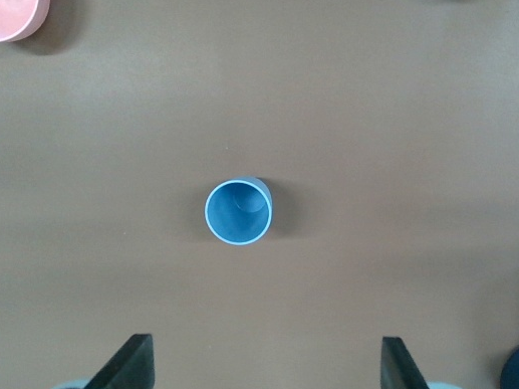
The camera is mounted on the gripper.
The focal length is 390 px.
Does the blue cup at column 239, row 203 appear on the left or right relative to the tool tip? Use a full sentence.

With the gripper as reference, the blue cup at column 239, row 203 sits to the left.

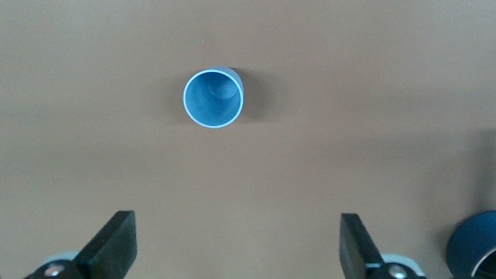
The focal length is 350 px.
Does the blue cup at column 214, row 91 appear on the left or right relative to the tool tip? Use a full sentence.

With the gripper as reference, the blue cup at column 214, row 91 sits to the left.

